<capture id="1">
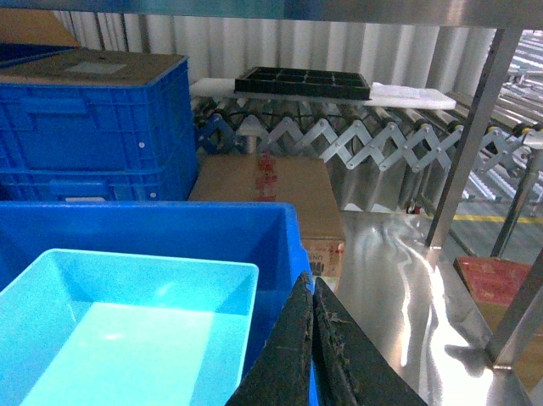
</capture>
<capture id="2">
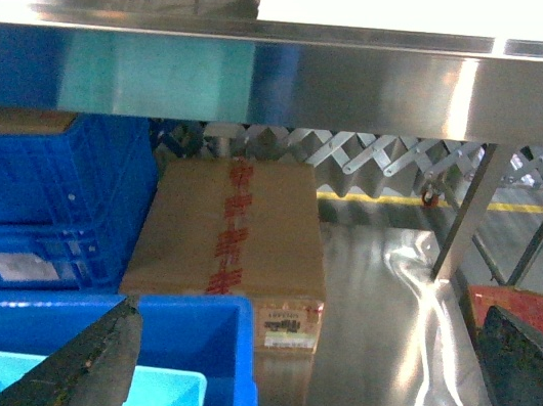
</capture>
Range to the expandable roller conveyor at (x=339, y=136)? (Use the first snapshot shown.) 1.104 m
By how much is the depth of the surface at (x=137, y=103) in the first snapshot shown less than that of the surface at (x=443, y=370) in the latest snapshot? 0.224 m
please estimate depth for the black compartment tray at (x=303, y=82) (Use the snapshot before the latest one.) 1.221 m
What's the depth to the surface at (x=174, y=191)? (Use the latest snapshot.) 0.954 m
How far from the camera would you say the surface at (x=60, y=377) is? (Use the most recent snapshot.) 0.068 m
